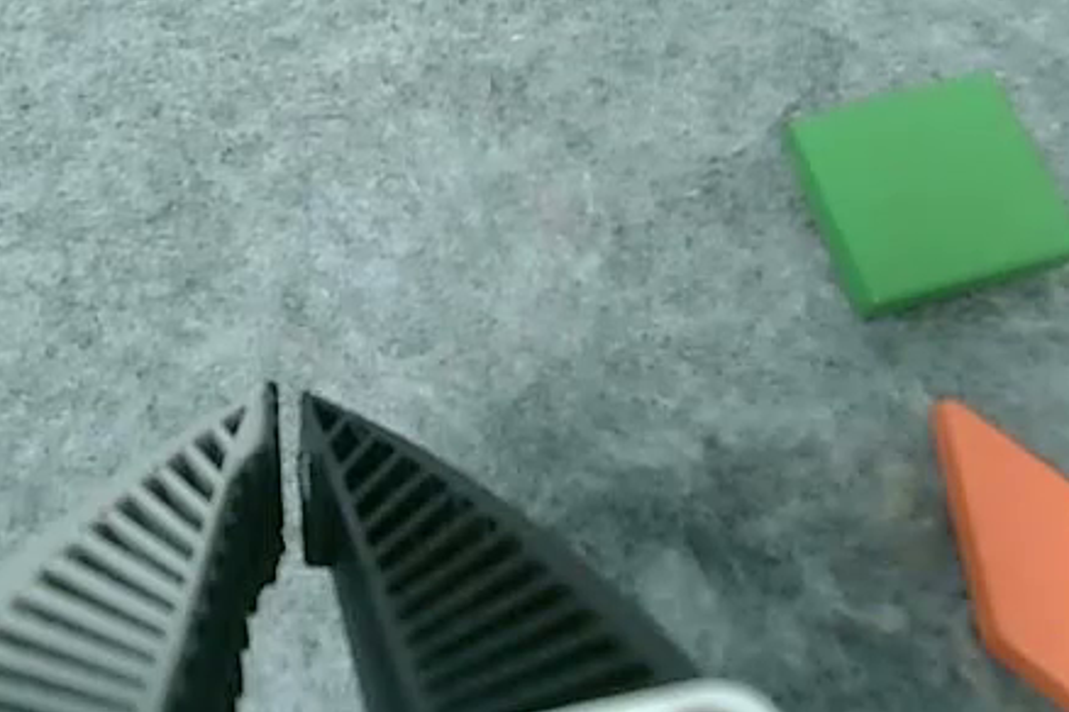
Does a 8 centimetres opening suffice to grasp the green square at (935,188) across its width?

Yes.

